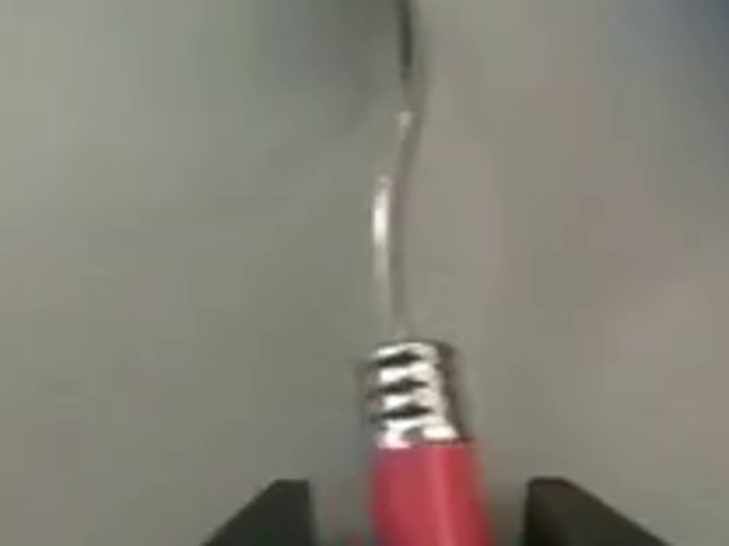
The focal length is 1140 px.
The z-distance from the camera to the fork near (390, 197) is 10.8 cm.
The distance between the lens and pixel (443, 512) is 9.5 cm.
The estimated depth of pixel (506, 145) from the camera is 10.9 cm.
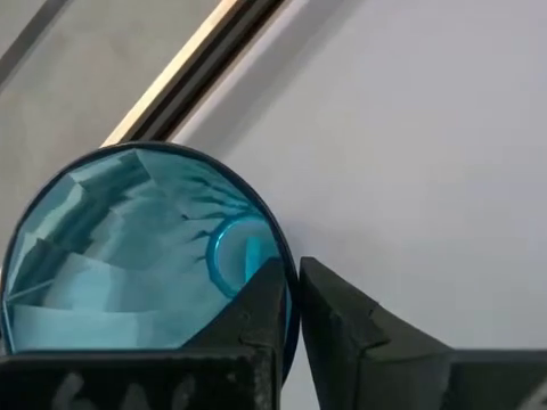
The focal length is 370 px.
The z-distance from the camera to the cup near (225, 253) is 15.0 cm.
The distance between the lens and pixel (519, 114) is 22.5 cm.
The estimated depth of pixel (470, 116) from the camera is 22.9 cm.
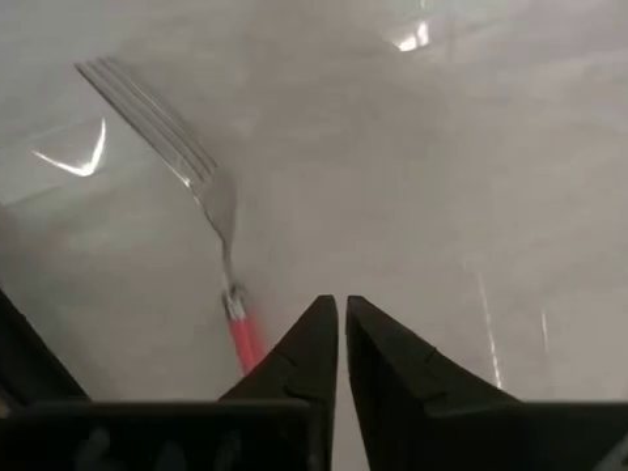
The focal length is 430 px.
The z-distance from the camera to the fork near (223, 249) is 15.3 cm.
The distance between the lens and pixel (153, 313) is 16.6 cm.
The estimated depth of pixel (520, 148) from the camera is 13.8 cm.
